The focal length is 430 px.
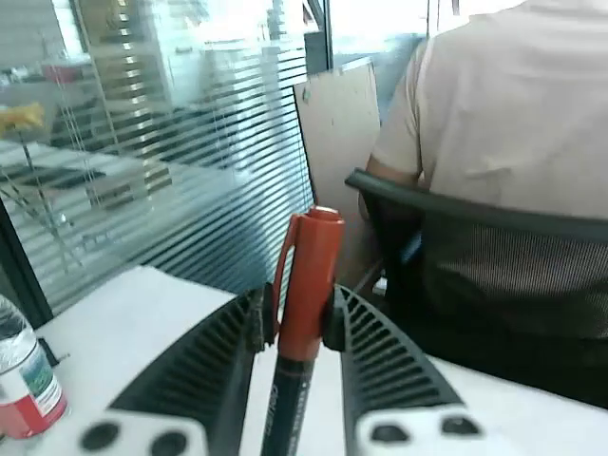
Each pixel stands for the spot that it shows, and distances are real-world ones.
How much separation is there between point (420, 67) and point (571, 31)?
19.7cm

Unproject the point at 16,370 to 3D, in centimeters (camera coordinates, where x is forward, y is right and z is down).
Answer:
(41.3, -28.5, 13.7)

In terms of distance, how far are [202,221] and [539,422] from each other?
814mm

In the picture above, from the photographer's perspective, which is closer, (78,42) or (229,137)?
(78,42)

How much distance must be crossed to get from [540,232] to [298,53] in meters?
0.928

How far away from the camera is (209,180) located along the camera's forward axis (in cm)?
104.3

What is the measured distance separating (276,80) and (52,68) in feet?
1.987

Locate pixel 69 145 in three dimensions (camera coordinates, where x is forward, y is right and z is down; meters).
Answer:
(0.744, -0.418, -0.143)

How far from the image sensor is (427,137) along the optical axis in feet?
2.192

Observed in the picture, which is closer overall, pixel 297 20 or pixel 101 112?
pixel 101 112

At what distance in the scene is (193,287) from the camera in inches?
27.17

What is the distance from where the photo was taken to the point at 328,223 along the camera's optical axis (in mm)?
127

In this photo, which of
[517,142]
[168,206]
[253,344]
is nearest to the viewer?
[253,344]

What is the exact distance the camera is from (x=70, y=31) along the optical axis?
0.711 metres

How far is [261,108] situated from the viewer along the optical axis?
45.21 inches

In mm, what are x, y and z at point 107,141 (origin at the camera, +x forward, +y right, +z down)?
(802, -380, -163)

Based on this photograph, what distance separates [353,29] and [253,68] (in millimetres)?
452

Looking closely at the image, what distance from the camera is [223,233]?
1116mm

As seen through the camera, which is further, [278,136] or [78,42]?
[278,136]

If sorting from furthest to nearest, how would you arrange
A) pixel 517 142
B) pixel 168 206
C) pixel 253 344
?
pixel 168 206 > pixel 517 142 > pixel 253 344

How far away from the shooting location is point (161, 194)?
36.49 inches

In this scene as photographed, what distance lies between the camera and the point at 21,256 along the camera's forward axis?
2.133ft

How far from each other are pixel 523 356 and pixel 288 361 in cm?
62.6
